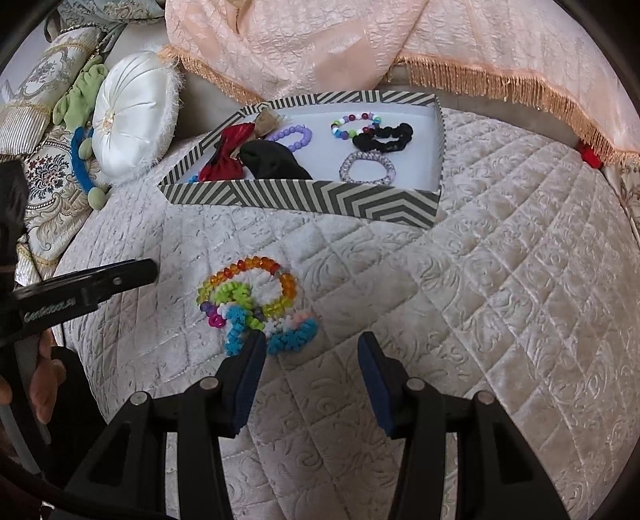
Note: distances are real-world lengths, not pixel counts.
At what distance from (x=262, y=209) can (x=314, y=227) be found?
6.5cm

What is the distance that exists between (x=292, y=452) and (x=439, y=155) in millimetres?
253

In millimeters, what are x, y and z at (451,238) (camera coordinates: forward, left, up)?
(159, -105, 26)

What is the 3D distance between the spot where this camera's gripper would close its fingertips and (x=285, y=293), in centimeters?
4.6

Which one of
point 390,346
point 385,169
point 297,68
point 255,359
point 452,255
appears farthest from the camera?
point 297,68

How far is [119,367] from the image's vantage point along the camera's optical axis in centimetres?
16.8

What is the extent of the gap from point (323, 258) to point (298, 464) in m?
0.138

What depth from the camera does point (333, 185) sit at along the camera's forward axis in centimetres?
16.8

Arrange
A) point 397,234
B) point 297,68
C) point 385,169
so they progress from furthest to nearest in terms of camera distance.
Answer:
point 297,68, point 385,169, point 397,234

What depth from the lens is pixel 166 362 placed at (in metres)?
0.160

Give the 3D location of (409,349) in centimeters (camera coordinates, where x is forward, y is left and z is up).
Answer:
(12.7, -5.7, -4.3)

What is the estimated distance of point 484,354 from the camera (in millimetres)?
110

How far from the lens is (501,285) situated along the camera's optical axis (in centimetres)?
12.8

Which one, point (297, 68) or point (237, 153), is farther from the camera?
point (297, 68)

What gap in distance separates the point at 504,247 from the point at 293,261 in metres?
0.166

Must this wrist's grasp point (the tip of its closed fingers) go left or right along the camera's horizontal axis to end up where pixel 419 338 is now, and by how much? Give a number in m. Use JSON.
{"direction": "right", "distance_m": 0.063}

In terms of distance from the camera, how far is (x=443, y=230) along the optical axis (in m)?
0.165

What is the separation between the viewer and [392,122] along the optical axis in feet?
0.874

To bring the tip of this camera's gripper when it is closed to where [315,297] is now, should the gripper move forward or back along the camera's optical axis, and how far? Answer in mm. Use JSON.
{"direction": "forward", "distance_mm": 34}

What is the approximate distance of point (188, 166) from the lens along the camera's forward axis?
1.001 feet

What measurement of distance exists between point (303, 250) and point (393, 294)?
0.078 metres

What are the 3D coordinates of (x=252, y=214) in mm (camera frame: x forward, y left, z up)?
(231, 56, 58)

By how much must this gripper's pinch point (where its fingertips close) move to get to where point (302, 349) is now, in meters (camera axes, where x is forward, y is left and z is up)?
(0.014, 0.005, -0.009)

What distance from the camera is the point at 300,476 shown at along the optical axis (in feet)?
0.320

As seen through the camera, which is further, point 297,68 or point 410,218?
point 297,68

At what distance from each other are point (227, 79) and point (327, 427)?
58.7 cm
